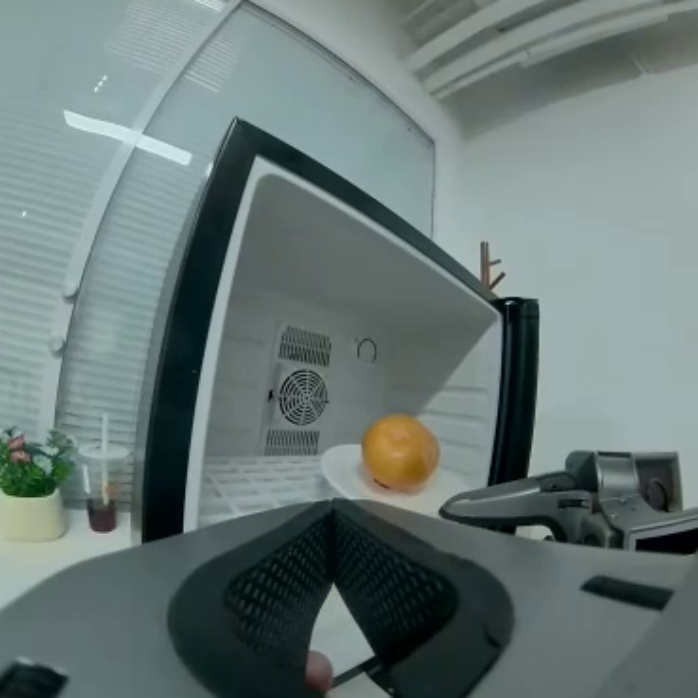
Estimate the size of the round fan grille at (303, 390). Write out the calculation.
True size ≈ 8.3 cm
Opposite edges: (303, 369), (303, 426)
Apparent size = 426 - 369 = 57 px
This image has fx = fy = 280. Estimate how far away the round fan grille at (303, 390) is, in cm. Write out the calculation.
Distance from the camera = focal length × true size / apparent size = 280 × 8.3 / 57 = 40.8 cm
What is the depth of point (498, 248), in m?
1.136
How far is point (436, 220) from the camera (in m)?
1.150
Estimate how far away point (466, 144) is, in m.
1.373
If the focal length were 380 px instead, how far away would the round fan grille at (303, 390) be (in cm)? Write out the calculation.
Distance from the camera = focal length × true size / apparent size = 380 × 8.3 / 57 = 55.3 cm
